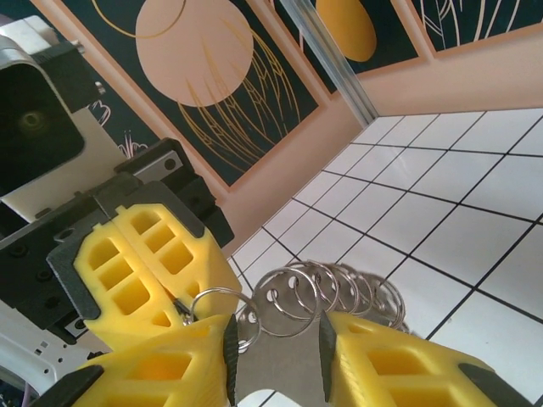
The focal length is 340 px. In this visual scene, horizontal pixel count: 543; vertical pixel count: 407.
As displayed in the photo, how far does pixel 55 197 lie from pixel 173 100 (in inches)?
25.37

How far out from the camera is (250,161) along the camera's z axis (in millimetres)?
824

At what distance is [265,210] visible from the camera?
861 millimetres

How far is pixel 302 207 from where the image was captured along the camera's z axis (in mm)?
742

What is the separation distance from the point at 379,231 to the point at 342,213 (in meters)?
0.113

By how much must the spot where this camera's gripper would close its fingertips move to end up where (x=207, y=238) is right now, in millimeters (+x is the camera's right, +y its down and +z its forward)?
(-26, -23, 32)

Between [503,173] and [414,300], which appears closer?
[414,300]

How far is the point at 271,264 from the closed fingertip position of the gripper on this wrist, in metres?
0.557

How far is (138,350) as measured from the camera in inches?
2.74

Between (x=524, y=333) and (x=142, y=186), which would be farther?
(x=524, y=333)

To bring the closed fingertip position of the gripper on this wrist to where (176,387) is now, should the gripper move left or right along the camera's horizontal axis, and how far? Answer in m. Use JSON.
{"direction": "left", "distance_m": 0.018}

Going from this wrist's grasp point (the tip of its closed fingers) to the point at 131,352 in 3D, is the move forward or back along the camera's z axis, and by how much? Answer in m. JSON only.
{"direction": "back", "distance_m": 0.024}

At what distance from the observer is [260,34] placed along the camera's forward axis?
2.526 ft

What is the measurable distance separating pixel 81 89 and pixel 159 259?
0.072 metres

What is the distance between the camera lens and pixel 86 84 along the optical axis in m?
0.128

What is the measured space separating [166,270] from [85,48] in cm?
72.4

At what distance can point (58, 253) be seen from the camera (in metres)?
0.125

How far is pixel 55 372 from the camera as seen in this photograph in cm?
42.9

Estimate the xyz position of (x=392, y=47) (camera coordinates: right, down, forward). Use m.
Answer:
(0.242, -0.318, 0.665)

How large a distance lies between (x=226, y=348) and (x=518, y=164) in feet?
1.617

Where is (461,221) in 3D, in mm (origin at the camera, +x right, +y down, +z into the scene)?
(242, 19, 424)

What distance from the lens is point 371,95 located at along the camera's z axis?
83.4 centimetres

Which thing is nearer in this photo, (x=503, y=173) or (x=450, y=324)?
(x=450, y=324)

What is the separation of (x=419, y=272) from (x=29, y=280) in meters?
0.394

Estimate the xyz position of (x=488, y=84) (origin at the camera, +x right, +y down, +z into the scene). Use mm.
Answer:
(359, -203, 549)

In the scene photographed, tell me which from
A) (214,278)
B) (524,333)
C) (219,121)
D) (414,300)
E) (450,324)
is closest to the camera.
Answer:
(214,278)

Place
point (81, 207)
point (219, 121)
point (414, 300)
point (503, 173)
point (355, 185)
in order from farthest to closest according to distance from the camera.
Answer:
point (219, 121), point (355, 185), point (503, 173), point (414, 300), point (81, 207)
